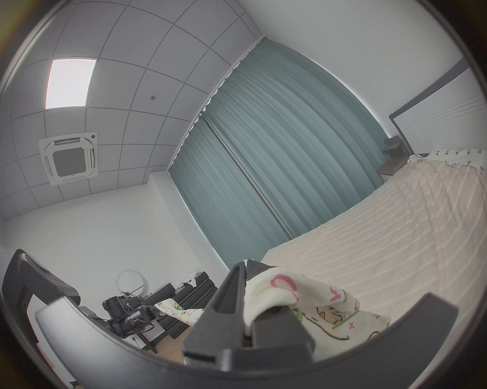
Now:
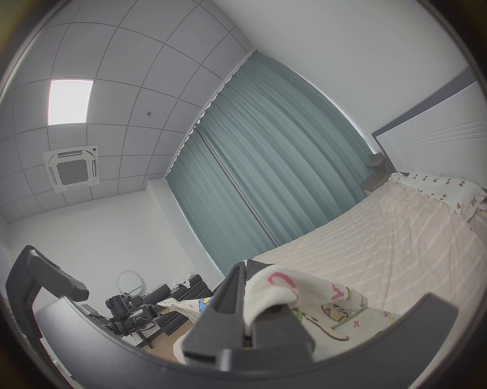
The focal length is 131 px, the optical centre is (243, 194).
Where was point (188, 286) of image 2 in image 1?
[194, 285]
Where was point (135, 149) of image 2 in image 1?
[137, 137]
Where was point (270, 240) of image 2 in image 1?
[283, 232]
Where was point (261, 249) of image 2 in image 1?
[274, 241]
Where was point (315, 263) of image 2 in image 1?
[350, 247]
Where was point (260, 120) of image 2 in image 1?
[272, 105]
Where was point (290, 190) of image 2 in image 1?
[306, 176]
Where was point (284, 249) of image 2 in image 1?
[304, 238]
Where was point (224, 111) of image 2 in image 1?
[233, 96]
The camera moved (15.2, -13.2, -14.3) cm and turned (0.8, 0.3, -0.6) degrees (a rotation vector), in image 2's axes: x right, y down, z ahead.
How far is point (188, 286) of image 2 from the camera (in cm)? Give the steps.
Same point in image 1: (194, 285)
Lens distortion: too large to triangulate
Depth by eye ≈ 202.6 cm
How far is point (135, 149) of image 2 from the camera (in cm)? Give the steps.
Same point in image 1: (137, 137)
Lens distortion: too large to triangulate
Depth by eye ≈ 180.1 cm
